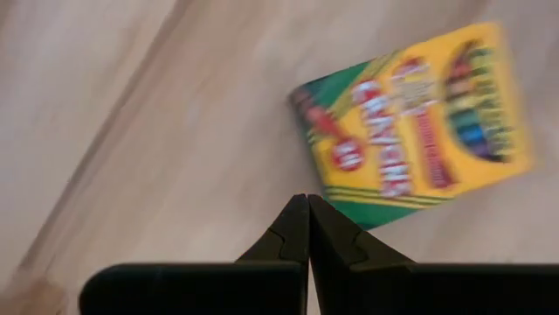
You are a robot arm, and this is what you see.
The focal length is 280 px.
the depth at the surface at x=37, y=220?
14.8 cm
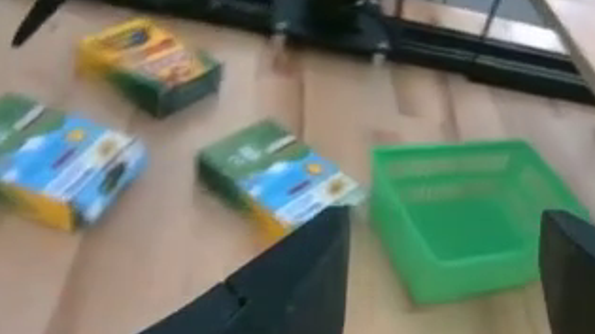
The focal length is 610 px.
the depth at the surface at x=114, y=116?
50.8 cm
